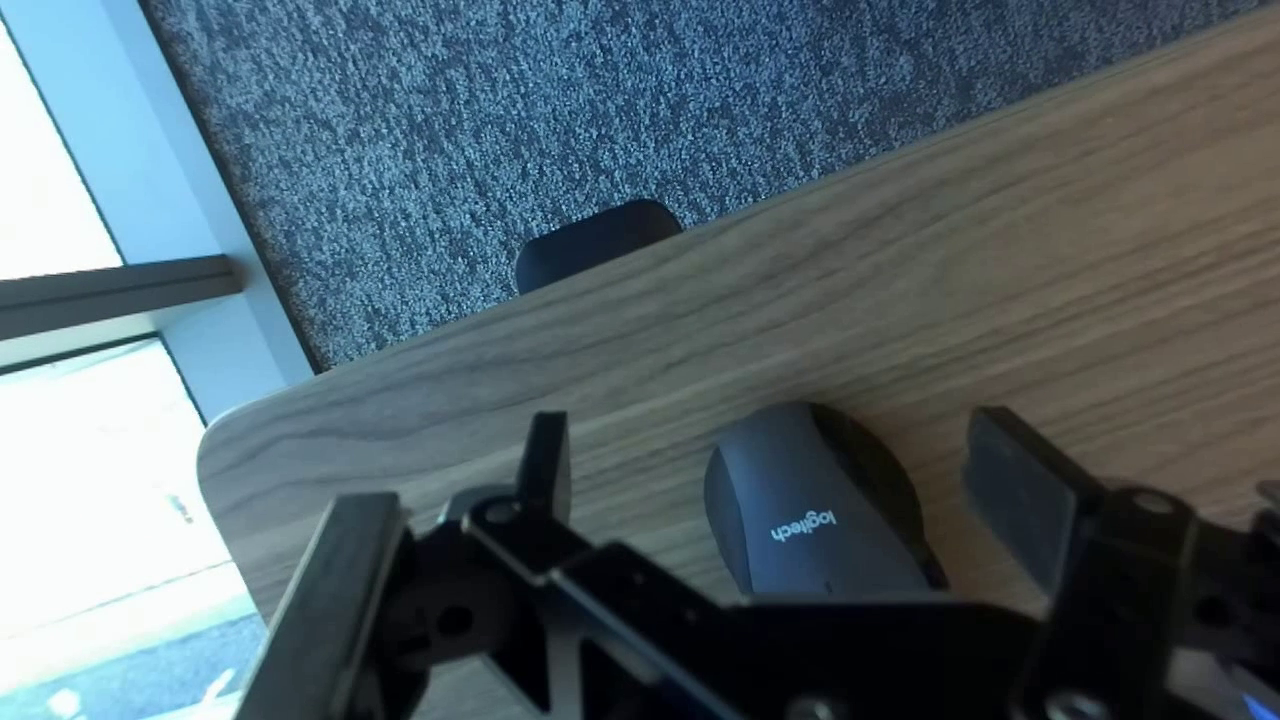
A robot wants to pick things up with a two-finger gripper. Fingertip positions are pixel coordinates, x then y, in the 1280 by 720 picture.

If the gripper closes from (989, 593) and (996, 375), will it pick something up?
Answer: No

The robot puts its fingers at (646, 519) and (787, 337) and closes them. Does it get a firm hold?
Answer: No

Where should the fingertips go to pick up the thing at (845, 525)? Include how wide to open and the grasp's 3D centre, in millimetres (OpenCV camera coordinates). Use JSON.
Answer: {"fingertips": [[718, 580], [878, 412]], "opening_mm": 84, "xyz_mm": [55, 49, 256]}

